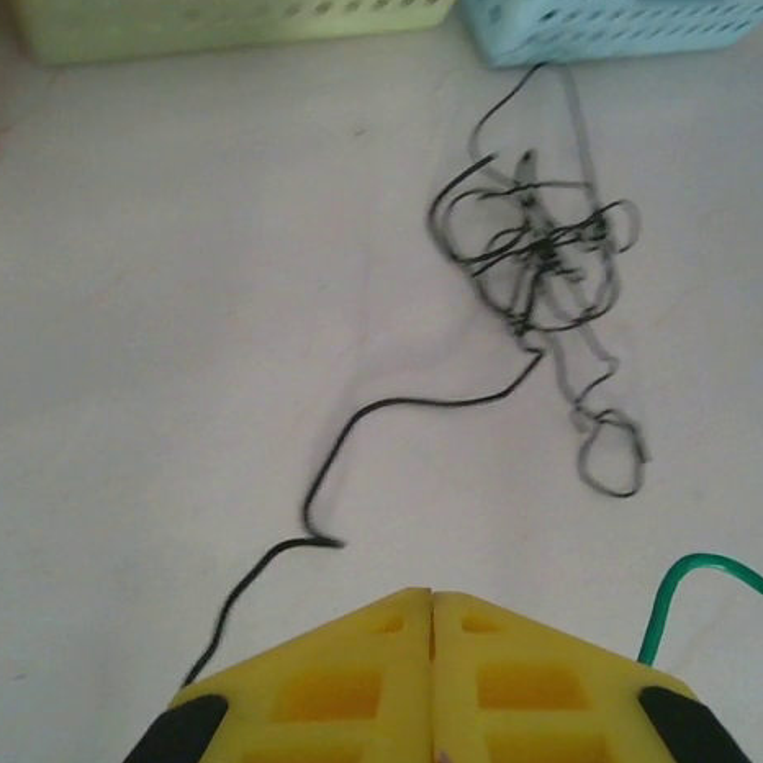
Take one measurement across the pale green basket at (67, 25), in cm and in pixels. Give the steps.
Real size ≈ 17.5 cm
Opposite edges: (22, 27), (419, 27)
Apparent size = 419 - 22 = 397 px
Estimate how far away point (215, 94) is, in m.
0.275
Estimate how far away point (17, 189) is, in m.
0.236
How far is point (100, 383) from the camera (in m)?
0.229
